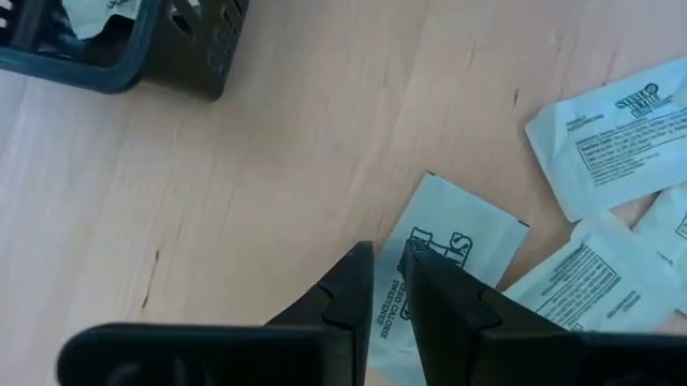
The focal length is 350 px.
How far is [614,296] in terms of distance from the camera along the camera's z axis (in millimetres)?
101

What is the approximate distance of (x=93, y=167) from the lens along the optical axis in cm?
12.0

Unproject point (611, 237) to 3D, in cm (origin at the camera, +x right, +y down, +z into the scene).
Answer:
(7.9, 1.2, 10.2)

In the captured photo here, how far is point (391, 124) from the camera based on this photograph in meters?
0.11

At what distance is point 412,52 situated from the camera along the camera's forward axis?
0.11 m

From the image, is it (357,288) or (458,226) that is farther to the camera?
(458,226)

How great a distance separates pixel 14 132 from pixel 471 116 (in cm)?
16.0

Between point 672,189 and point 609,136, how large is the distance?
23 mm

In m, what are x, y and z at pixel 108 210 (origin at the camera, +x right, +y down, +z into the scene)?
(-0.082, 0.005, 0.118)

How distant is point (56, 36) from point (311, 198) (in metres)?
0.11

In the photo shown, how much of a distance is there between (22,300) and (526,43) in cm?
19.0

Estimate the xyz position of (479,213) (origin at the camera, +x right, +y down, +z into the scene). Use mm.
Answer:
(41, 5, 106)

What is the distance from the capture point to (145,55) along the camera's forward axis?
66 millimetres

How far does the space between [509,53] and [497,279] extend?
7.1 centimetres

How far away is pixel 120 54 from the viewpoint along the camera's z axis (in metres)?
0.12

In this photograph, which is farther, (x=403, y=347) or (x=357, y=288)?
(x=403, y=347)

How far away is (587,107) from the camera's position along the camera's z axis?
105 millimetres

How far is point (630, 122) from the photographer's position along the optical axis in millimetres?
104

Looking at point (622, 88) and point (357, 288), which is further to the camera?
point (622, 88)

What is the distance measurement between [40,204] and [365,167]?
0.12 meters

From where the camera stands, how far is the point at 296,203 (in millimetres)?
112
